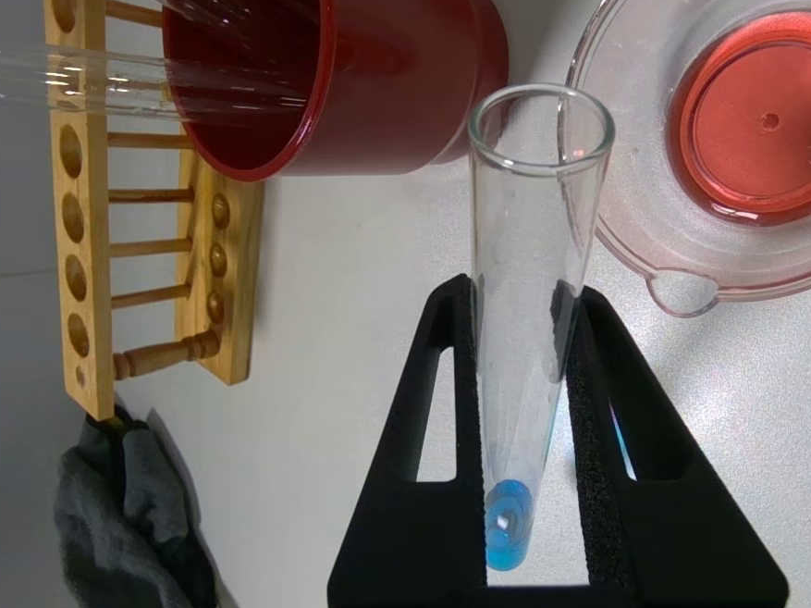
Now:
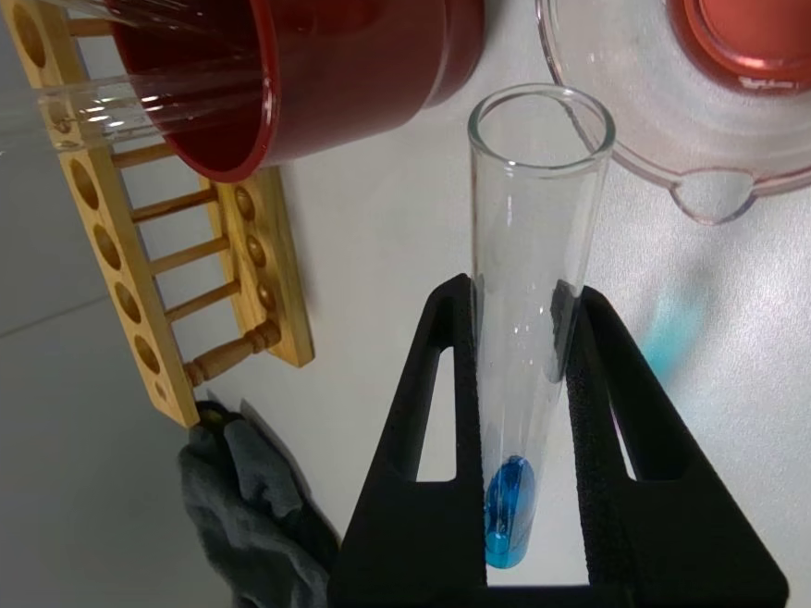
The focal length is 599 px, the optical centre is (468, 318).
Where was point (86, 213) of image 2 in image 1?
[61, 180]
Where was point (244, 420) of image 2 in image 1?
[148, 431]
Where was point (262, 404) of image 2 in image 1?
[172, 418]
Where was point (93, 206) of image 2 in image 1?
[72, 174]
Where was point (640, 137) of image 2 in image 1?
[625, 228]
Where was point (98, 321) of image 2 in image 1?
[18, 295]
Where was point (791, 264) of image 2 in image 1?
[728, 371]
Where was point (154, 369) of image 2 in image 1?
[81, 352]
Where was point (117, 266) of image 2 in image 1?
[78, 238]
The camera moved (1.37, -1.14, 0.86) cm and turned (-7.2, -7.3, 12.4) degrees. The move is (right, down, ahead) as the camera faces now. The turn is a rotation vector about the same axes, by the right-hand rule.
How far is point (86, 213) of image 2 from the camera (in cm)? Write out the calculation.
Match in image 1: (61, 180)
Lens distortion: small
Corrected for the turn = (61, 180) rotated by (7.2, 7.3, -12.4) degrees = (128, 192)
Shift in x = 128 − 86 = 42 px
Pixels from centre = 128 − 468 = -340 px
Depth = (focal length × move right − pixels from centre × move ahead) / shift = (599 × 1.37 − (-340) × 0.86) / 42 = (820.63 − (-292.4)) / 42 = 1113.03 / 42 = 26.5 cm
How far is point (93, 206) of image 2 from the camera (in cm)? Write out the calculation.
Match in image 1: (72, 174)
Lens distortion: small
Corrected for the turn = (72, 174) rotated by (7.2, 7.3, -12.4) degrees = (136, 184)
Shift in x = 136 − 93 = 43 px
Pixels from centre = 136 − 468 = -332 px
Depth = (focal length × move right − pixels from centre × move ahead) / shift = (599 × 1.37 − (-332) × 0.86) / 43 = (820.63 − (-285.52)) / 43 = 1106.15 / 43 = 25.7 cm
